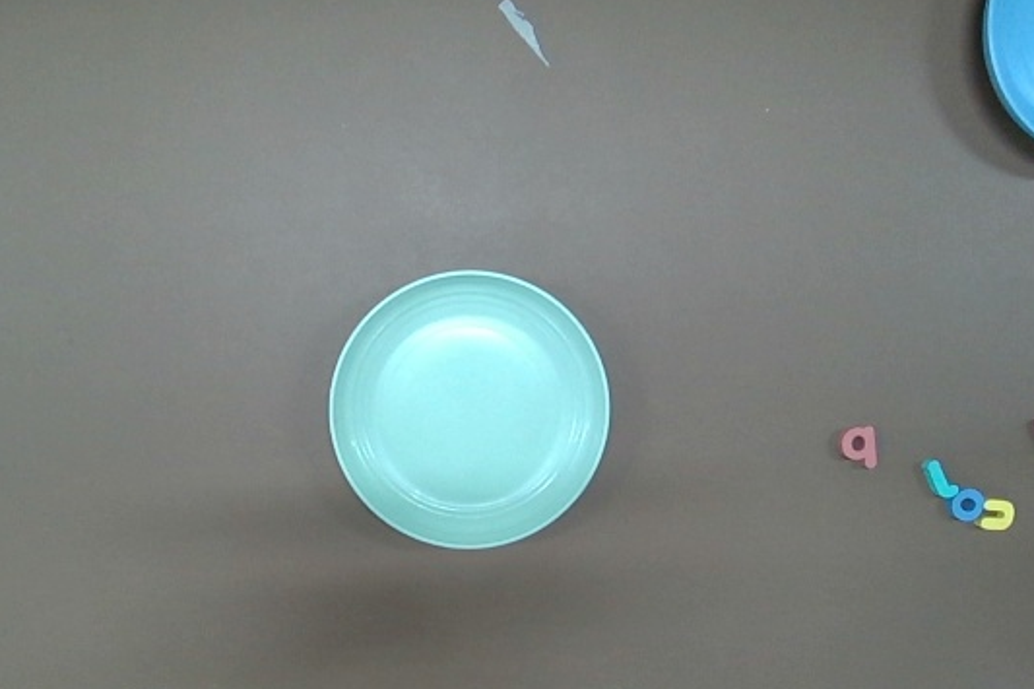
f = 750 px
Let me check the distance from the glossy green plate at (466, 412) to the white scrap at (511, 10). 0.283 m.
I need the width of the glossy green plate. 0.196 m.
